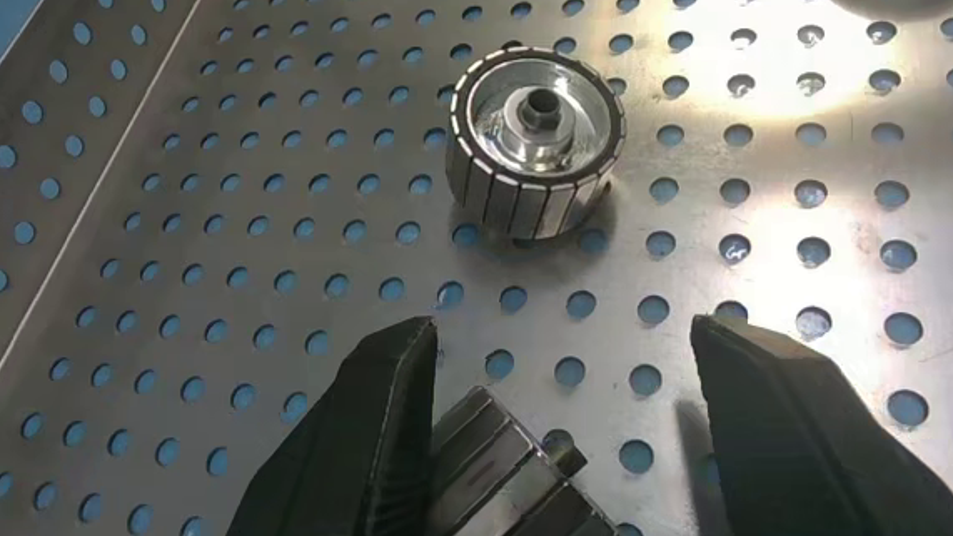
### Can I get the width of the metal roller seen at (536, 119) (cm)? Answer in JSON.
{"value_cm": 3.2}

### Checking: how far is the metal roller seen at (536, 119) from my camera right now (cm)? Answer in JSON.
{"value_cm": 12.1}

